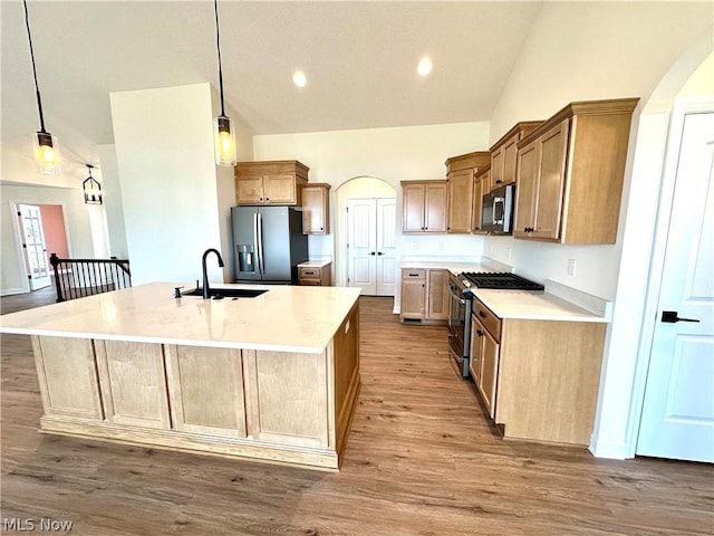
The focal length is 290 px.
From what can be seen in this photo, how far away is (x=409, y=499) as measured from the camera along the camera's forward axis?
161 cm

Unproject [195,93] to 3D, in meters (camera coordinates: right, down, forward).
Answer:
(-2.14, -2.32, 3.87)

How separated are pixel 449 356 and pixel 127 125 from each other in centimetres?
529

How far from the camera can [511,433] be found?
2.07 m

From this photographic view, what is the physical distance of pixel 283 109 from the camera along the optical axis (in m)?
4.41

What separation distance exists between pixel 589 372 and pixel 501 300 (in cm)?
69

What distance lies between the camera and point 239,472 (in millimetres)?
1793

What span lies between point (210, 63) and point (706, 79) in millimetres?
4437

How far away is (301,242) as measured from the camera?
16.1 ft

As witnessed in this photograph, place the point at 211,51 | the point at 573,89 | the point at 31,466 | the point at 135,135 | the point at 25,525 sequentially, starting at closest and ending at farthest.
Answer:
the point at 25,525
the point at 31,466
the point at 573,89
the point at 211,51
the point at 135,135

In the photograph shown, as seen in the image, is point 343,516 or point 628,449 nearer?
point 343,516

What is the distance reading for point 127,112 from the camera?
13.3 feet

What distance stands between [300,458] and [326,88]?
4.23 meters

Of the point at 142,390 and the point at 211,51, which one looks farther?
the point at 211,51

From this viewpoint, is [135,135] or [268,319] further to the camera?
[135,135]

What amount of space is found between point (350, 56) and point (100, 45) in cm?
293

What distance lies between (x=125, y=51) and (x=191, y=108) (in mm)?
822

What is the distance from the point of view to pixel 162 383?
1945 millimetres

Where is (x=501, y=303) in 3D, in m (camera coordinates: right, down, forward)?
(1.10, 0.27, 2.21)

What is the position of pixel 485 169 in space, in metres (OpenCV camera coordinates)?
(1.59, -1.22, 3.59)

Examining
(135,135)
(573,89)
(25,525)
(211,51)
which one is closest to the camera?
(25,525)

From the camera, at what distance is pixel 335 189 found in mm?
5152

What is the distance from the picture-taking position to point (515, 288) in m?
2.64
